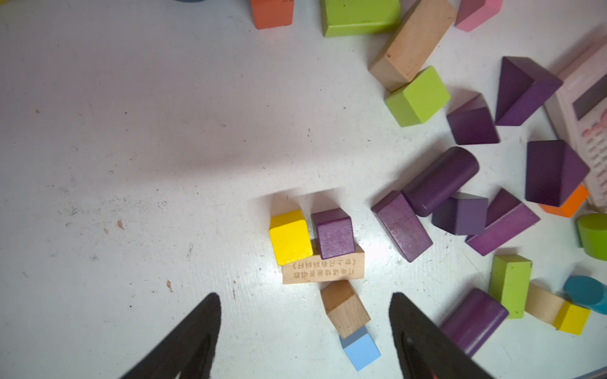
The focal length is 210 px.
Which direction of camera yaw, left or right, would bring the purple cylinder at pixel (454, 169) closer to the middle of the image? right
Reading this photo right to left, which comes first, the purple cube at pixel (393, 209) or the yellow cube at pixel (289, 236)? the purple cube
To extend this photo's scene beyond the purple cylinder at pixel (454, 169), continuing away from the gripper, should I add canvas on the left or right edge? right
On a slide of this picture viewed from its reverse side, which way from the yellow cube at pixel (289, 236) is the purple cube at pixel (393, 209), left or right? left
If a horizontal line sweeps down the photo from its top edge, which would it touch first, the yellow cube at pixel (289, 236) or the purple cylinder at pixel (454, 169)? the purple cylinder
